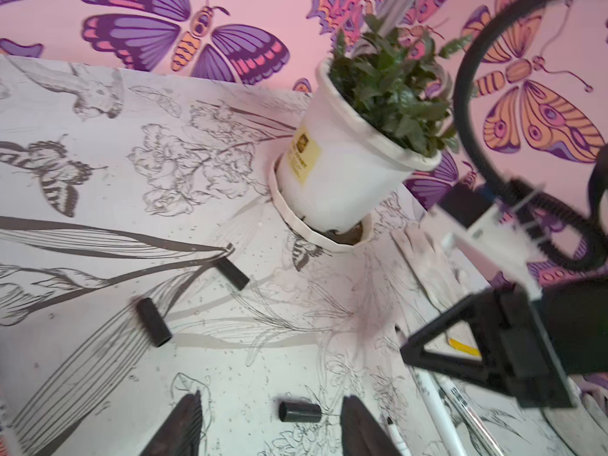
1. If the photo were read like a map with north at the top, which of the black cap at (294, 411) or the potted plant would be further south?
the black cap
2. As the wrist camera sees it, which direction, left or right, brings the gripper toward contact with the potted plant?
right
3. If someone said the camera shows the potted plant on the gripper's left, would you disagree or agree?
disagree
